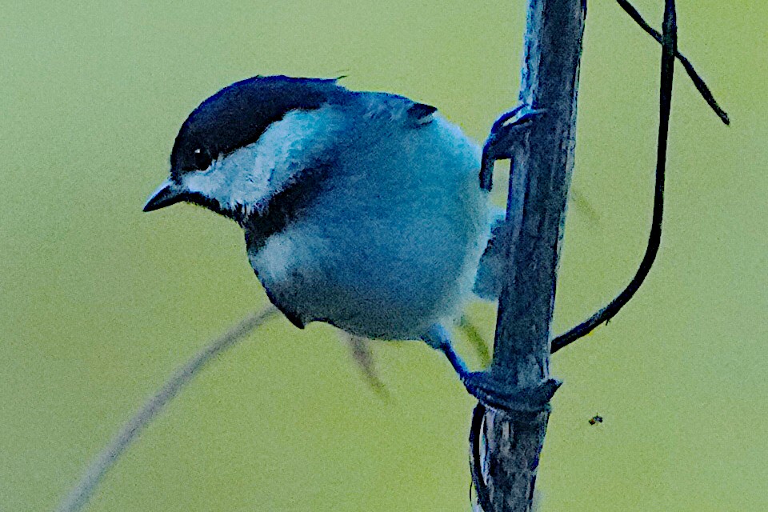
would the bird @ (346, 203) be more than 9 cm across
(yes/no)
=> No.
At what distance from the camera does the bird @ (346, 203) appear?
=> I'd estimate 25.0 cm.
